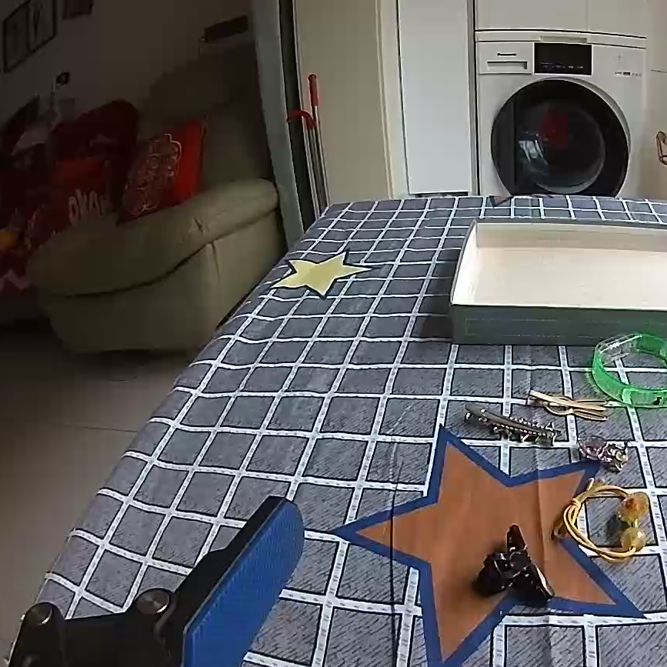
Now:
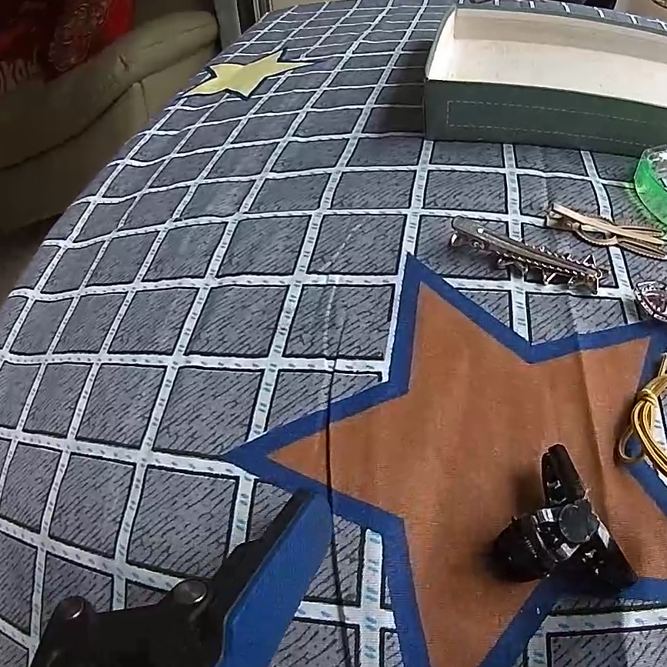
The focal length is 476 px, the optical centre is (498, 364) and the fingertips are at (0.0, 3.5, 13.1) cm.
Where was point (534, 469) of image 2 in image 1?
[503, 540]
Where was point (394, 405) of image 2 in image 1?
[429, 508]
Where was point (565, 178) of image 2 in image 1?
[543, 370]
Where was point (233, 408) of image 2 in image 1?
[335, 507]
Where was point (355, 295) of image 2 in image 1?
[408, 449]
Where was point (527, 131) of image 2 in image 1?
[520, 336]
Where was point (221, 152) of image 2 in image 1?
[312, 343]
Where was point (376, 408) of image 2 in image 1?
[419, 509]
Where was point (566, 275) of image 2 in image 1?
[535, 435]
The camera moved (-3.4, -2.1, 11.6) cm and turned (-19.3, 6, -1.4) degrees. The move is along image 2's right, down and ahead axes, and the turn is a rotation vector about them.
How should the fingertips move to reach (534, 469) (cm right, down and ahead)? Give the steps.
In image 1: (503, 540)
Lens distortion: too large to triangulate
Depth by eye ~ 13.6 cm
Right of the camera = (x - centre x) * depth / focal length = (534 - 498) * 13.6 / 476 = 1.0 cm
Down from the camera = (y - centre y) * depth / focal length = (469 - 364) * 13.6 / 476 = 3.0 cm
Offset = (right, down, depth) - fingertips = (1.0, 3.0, 13.6) - (0.0, 3.5, 13.1) = (1.0, -0.5, 0.5) cm
Between the fingers? maybe
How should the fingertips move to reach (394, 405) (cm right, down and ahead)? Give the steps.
In image 1: (429, 508)
Lens distortion: too large to triangulate
Depth by eye ~ 14.4 cm
Right of the camera = (x - centre x) * depth / focal length = (394 - 498) * 14.4 / 476 = -3.1 cm
Down from the camera = (y - centre y) * depth / focal length = (405 - 364) * 14.4 / 476 = 1.2 cm
Offset = (right, down, depth) - fingertips = (-3.1, 1.2, 14.4) - (0.0, 3.5, 13.1) = (-3.1, -2.3, 1.3) cm
Between the fingers? no
